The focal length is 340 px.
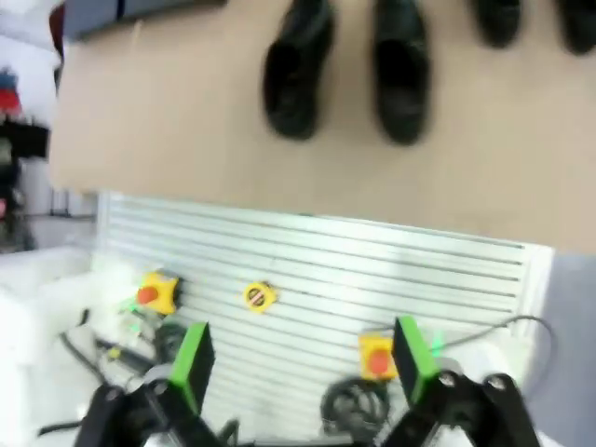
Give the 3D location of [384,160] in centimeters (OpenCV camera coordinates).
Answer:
(11.7, -9.7, 45.2)

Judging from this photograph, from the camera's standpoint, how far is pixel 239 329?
2.304ft

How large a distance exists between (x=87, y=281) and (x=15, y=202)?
2422 mm

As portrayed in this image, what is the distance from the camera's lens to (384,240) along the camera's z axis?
1.958 ft

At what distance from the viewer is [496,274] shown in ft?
1.758

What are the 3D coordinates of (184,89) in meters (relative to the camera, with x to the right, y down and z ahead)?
(-0.204, -0.250, 0.540)

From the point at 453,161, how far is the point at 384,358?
32.6 centimetres

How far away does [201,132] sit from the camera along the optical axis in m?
0.535

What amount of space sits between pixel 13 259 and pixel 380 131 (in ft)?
6.417

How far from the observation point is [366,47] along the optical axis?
1.458 ft

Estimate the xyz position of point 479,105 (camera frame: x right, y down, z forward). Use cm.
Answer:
(25.1, -17.5, 40.4)

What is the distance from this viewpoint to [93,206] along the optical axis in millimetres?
1792

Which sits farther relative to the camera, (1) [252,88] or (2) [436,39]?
(1) [252,88]

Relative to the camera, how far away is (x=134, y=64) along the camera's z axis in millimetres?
575

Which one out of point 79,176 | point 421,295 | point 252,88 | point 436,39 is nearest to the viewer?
point 436,39

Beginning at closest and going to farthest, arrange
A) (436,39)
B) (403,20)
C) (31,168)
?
(403,20) < (436,39) < (31,168)

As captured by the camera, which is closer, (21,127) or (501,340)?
(501,340)

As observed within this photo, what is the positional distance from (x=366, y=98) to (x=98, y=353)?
0.971m

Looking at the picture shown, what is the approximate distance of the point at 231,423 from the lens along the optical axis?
55.8cm

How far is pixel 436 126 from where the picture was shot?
0.426 m

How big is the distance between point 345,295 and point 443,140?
0.337 metres

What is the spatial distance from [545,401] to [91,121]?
1.887 meters

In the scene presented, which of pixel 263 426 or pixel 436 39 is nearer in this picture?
pixel 436 39
